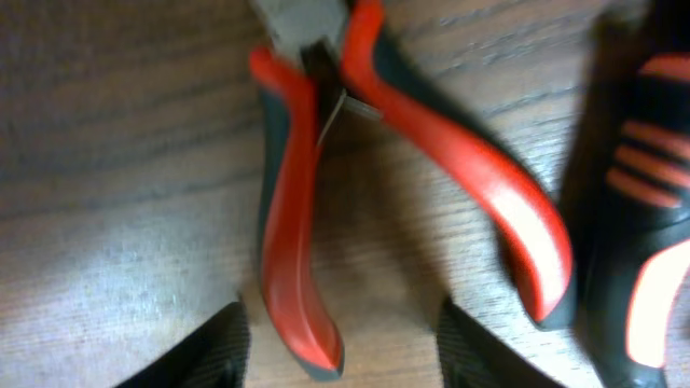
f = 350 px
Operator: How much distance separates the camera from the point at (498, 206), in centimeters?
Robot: Estimated at 6.6cm.
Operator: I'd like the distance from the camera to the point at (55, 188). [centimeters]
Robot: Its depth is about 8.3cm.
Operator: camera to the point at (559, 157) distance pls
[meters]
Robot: Close to 0.075m.
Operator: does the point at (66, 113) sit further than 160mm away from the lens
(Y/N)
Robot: N
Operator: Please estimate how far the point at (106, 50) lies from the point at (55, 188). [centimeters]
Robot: That's roughly 3.8cm.
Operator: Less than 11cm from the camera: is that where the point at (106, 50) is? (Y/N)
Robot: Y
